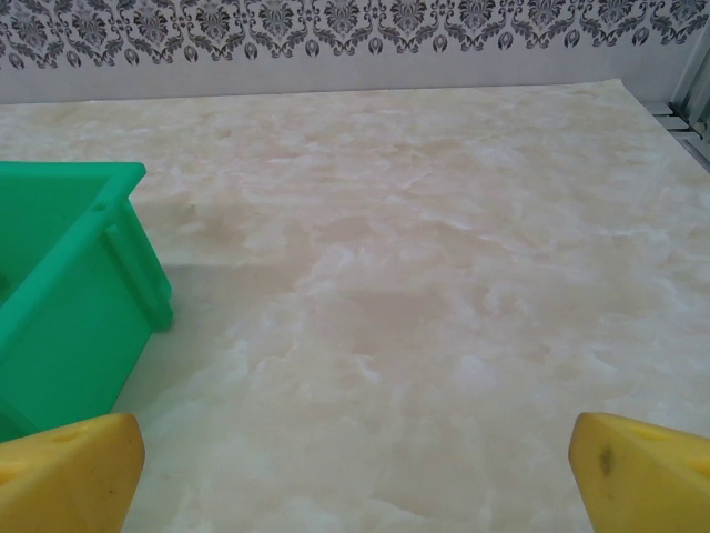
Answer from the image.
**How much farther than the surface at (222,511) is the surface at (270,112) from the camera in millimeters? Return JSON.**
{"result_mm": 247}

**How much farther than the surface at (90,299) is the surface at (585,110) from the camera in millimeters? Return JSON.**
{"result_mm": 209}

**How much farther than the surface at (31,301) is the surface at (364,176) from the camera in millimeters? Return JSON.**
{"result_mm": 185}

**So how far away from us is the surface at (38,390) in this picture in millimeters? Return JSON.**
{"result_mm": 147}

